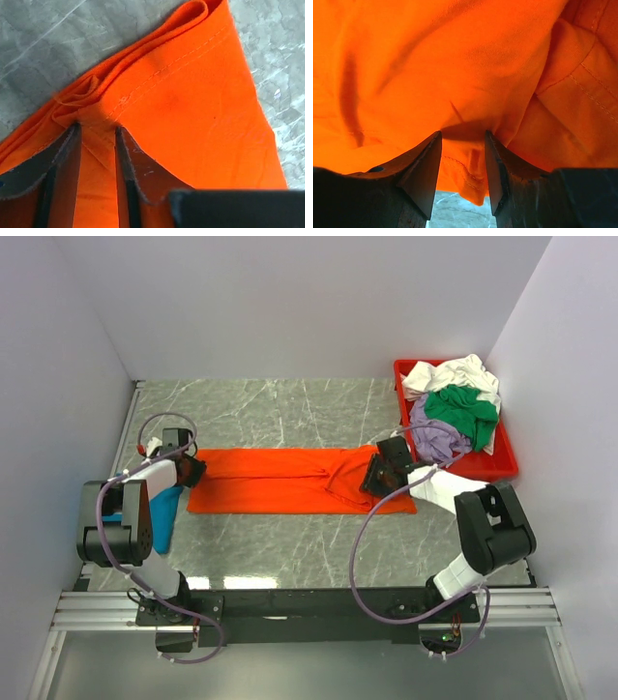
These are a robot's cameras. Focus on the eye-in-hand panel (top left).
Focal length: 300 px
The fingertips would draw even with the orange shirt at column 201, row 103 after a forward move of 3 cm.
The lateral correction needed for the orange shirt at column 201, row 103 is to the right.
